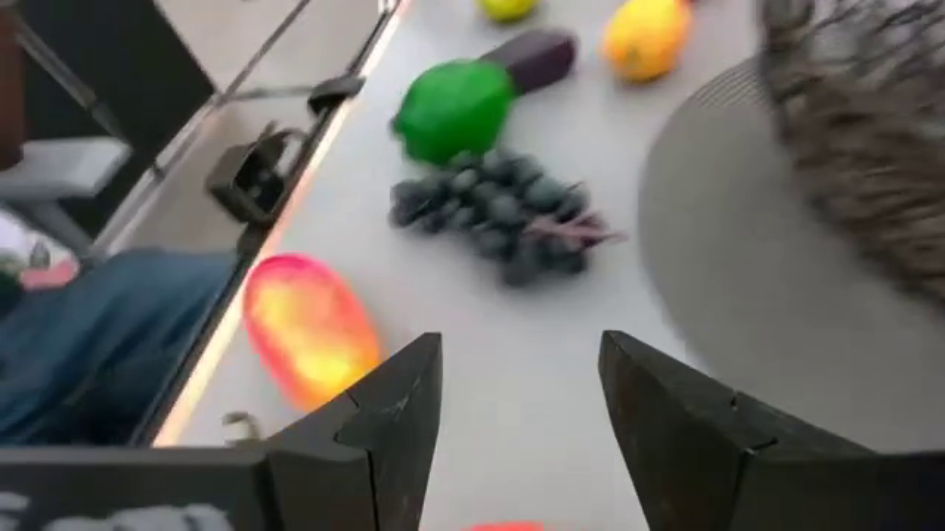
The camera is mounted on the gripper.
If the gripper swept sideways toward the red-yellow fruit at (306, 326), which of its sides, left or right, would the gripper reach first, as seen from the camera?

Right.

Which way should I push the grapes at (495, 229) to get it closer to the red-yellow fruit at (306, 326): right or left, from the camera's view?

Left.

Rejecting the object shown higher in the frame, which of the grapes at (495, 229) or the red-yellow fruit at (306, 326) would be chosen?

The red-yellow fruit.

